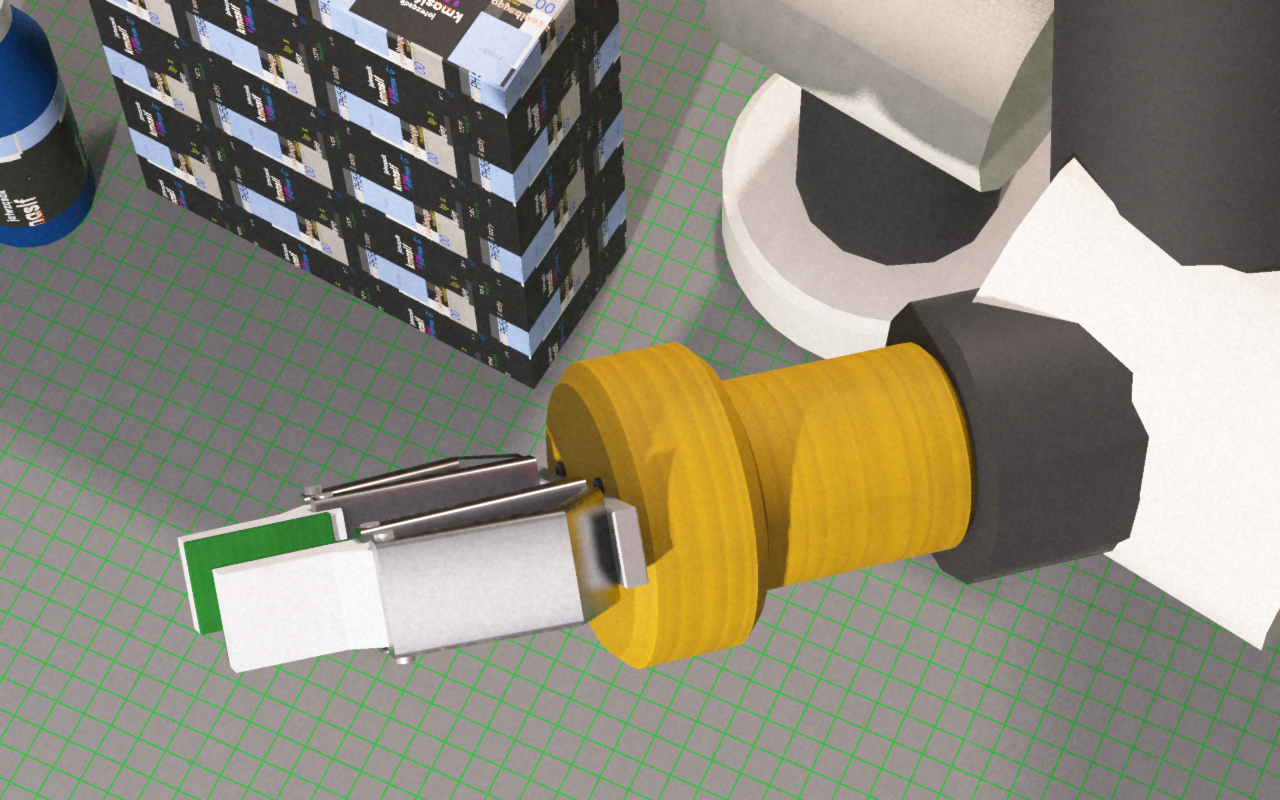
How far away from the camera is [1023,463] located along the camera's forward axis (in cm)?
75.3

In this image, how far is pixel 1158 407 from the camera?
75.9 centimetres

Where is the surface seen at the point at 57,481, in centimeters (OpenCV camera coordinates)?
(-20.3, 2.8, 108.1)

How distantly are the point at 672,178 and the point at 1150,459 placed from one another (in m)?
0.40

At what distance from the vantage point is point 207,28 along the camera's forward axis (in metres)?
0.99

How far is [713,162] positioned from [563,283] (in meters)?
0.10

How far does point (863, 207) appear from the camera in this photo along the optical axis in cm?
104.5

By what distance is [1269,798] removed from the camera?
3.359ft

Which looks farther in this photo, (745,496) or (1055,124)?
(1055,124)

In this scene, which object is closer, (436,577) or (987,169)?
(436,577)

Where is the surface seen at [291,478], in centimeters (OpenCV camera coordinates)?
(-12.1, 2.7, 108.0)

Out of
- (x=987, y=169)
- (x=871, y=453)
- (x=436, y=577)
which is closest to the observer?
(x=436, y=577)

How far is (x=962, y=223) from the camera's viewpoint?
3.478 feet

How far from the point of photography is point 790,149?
109.5 centimetres

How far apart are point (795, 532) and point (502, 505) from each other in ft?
0.24

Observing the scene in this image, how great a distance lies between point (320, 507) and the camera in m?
0.77

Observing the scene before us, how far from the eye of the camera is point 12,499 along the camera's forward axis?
1078 mm

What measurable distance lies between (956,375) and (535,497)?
0.11m

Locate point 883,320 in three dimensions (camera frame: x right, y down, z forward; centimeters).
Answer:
(8.4, -2.7, 106.5)

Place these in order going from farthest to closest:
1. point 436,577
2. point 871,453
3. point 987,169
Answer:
point 987,169 > point 871,453 > point 436,577

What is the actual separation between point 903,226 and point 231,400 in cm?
24.4

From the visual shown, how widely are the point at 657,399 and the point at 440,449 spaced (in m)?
0.36

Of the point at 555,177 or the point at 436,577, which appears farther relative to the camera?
the point at 555,177
